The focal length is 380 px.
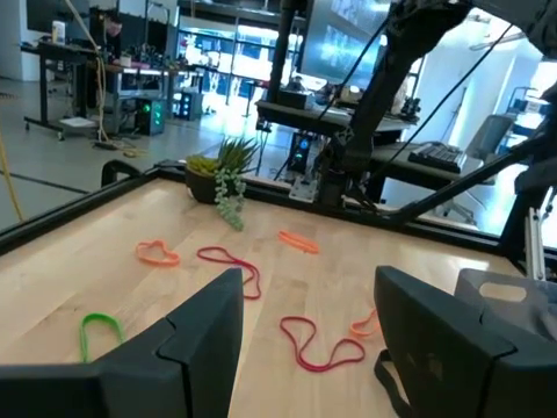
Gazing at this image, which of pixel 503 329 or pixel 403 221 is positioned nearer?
pixel 503 329

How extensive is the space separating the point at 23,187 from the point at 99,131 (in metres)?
1.633

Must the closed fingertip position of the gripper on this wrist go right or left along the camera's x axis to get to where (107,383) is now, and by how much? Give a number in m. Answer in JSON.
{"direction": "left", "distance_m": 0.025}

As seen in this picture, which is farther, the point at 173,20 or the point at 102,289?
the point at 173,20

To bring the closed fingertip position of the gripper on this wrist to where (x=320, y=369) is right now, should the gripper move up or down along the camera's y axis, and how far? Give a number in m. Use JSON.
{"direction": "down", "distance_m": 0.127}

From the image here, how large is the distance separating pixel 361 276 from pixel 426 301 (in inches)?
18.52

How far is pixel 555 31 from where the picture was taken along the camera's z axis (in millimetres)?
358

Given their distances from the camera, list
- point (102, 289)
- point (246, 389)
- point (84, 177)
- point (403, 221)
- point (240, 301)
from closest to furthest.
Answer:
point (240, 301)
point (246, 389)
point (102, 289)
point (403, 221)
point (84, 177)

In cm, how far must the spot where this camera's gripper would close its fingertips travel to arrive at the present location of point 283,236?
50.7

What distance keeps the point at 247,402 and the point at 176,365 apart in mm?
272

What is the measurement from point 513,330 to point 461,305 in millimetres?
12

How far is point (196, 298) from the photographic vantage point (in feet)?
0.272

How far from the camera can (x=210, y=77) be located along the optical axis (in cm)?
496.2

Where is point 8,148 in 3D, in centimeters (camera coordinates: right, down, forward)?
(-244.3, -55.1, 333.4)

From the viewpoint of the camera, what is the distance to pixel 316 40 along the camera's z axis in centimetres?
124.7

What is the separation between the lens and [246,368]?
0.328 meters

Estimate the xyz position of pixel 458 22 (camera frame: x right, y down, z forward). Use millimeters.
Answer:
(258, -267, 542)

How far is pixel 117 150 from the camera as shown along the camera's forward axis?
153.39 inches

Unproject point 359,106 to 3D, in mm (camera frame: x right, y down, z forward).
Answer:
(144, -184, 677)

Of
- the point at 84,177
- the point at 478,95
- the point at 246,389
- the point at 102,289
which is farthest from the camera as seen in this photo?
the point at 478,95

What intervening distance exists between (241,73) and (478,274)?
4.831m

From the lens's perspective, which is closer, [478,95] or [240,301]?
[240,301]

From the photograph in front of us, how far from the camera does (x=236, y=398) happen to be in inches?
11.62

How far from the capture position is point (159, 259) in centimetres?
47.3

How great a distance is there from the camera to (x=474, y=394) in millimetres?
62

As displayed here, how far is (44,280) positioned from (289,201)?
47.1cm

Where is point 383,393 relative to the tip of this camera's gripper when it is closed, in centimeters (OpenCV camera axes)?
(8.5, 14.3, 22.2)
